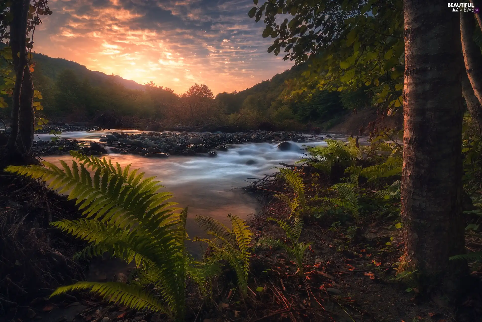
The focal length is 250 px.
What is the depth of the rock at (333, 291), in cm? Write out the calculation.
Edges: (326, 289), (340, 293)
Physical size ≈ 13.3 cm
Size in the image = √((340 - 326)² + (293 - 289)²) = 15 px
Distance = focal length × physical size / size in the image = 250 × 13.3 / 15 = 221.7 cm
